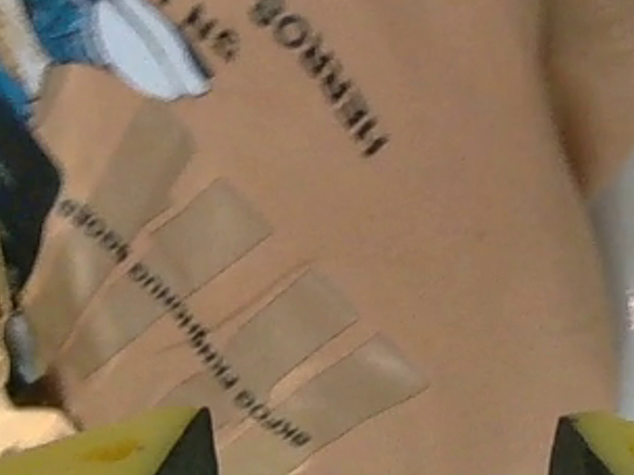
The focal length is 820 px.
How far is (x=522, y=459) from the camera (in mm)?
189

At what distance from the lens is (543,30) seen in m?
0.137

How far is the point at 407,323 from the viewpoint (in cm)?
18.4

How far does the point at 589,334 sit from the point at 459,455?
0.050 m

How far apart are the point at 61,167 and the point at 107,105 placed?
0.026 metres

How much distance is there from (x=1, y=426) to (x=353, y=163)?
14.8cm

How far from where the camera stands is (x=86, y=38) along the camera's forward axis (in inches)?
7.21

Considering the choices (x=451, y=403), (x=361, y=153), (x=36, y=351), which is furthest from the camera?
(x=36, y=351)

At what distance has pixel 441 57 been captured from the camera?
149mm

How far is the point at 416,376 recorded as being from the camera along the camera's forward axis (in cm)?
19.1

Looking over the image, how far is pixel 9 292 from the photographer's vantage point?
0.237 m

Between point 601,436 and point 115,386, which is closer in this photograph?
point 601,436

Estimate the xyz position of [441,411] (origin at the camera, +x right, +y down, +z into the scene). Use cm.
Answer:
(2.9, 4.0, 19.3)

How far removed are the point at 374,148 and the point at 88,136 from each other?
0.242 ft

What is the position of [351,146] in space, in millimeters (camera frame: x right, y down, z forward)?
(7, -19, 167)

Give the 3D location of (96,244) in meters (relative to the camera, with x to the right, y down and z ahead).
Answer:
(-0.056, 0.001, 0.215)

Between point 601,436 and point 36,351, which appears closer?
point 601,436

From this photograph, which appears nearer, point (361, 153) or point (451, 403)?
point (361, 153)

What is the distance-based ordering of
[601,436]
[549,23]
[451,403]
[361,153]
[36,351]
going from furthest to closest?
[36,351] > [451,403] > [361,153] > [549,23] > [601,436]

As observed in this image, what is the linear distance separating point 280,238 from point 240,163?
1.9 cm

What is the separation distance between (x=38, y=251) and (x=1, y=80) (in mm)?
49

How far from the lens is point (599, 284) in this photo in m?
0.158

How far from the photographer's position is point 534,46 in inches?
5.49
